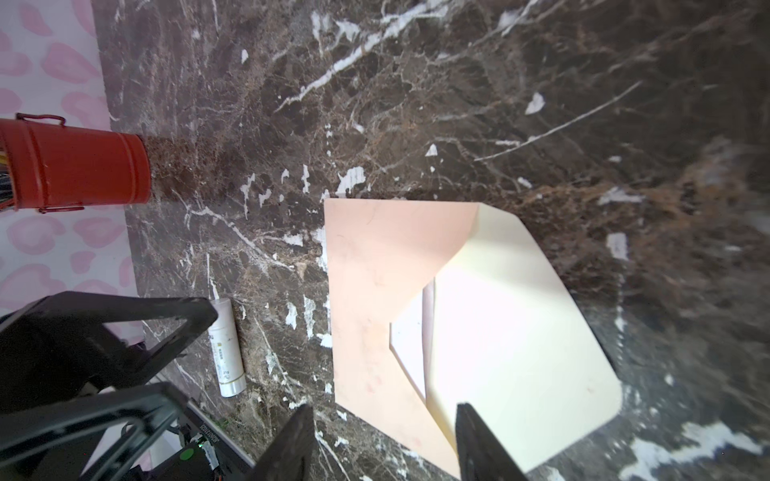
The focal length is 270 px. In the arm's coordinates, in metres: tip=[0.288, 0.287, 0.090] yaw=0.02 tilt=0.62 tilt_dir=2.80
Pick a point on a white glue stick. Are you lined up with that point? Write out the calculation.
White glue stick: pixel (223, 336)
Going straight down, the gripper lands at: (454, 301)
Error right in the image ≈ -0.235 m
Error up in the image ≈ -0.092 m
Image right, in the arm's axes = (cos(yaw), sin(yaw)) = (cos(0.02), sin(0.02)) = (1.000, 0.020)
Image up, in the arm's axes = (-sin(yaw), cos(yaw)) = (-0.020, 1.000)
Move = error right · image right + error up · image up = -0.235 · (1.000, 0.020) + (-0.092) · (-0.020, 1.000) = (-0.233, -0.097) m
New position = tip + move = (0.288, 0.287) + (-0.233, -0.097) = (0.055, 0.190) m
Length of the move = √((-0.233)² + (-0.097)²) = 0.252 m
Lined up (within 0.02 m)? 0.252 ≥ 0.02, so no
